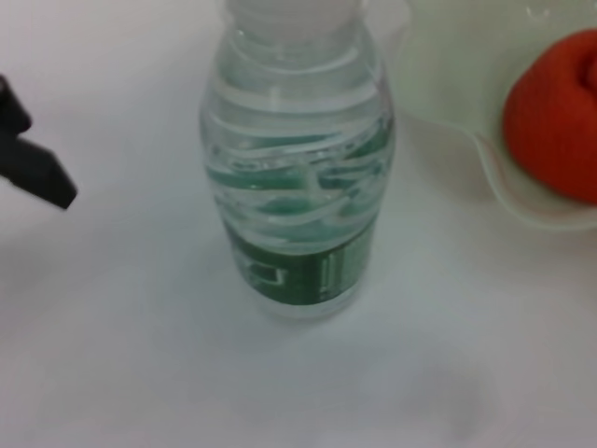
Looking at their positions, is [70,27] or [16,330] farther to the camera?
[70,27]

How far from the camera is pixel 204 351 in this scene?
247 mm

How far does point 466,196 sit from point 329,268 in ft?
0.374

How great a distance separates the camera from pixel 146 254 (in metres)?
0.268

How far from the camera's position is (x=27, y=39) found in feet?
1.079

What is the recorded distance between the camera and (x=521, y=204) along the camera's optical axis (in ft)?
0.897

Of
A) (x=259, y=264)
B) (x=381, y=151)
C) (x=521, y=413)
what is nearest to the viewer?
(x=259, y=264)

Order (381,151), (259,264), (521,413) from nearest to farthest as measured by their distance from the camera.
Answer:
(259,264)
(521,413)
(381,151)

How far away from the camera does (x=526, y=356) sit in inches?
9.55

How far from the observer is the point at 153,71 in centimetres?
31.7

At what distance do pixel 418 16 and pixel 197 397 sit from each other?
206mm

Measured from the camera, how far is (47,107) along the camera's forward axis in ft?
1.008

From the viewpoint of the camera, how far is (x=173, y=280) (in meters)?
0.261

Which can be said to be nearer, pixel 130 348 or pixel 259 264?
pixel 259 264

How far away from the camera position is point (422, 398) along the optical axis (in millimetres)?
236

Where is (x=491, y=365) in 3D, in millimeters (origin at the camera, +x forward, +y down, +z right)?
(241, 59, 79)

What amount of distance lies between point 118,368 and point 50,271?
59 millimetres

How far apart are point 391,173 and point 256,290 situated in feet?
0.334

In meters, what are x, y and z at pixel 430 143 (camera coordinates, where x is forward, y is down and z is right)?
(0.293, -0.042, 0.065)

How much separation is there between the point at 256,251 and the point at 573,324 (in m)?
0.151

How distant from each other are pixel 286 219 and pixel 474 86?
0.174 metres

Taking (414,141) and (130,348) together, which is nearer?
(130,348)

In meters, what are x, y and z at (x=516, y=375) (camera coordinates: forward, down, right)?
(0.239, 0.063, 0.089)
